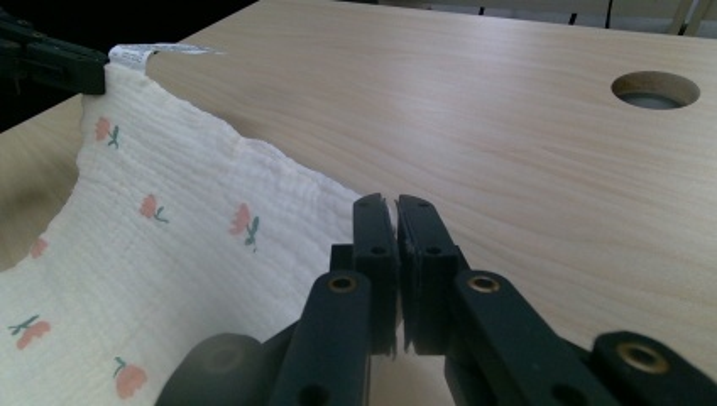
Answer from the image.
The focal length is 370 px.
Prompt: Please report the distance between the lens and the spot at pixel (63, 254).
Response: ~23.9 centimeters

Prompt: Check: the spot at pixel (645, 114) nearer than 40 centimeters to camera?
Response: Yes

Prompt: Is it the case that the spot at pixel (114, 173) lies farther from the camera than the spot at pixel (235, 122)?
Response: No

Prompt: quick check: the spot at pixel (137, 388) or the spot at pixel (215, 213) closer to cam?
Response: The spot at pixel (137, 388)

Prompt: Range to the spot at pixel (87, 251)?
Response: ~23.0 centimeters

